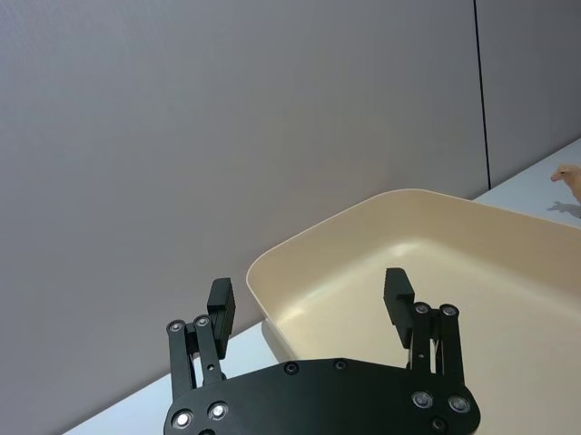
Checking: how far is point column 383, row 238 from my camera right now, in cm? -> 46.2 cm.
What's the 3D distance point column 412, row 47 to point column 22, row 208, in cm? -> approx 43.8 cm
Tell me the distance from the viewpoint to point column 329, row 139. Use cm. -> Roughly 40.6 cm.
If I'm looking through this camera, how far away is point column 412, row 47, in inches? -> About 16.8 in from the camera.
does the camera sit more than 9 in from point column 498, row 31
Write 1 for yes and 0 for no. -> 1
